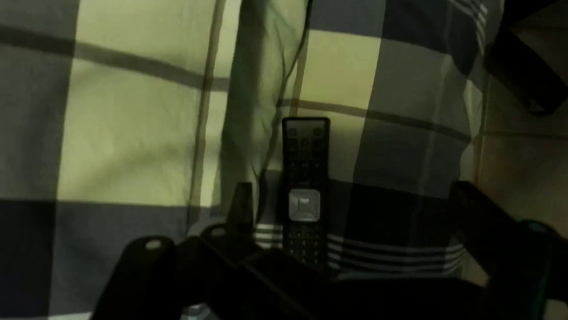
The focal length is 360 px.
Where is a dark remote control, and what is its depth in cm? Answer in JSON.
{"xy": [304, 130], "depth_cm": 38.0}
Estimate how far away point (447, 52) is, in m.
0.387
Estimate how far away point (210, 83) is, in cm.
22.3
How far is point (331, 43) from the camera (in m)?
0.374
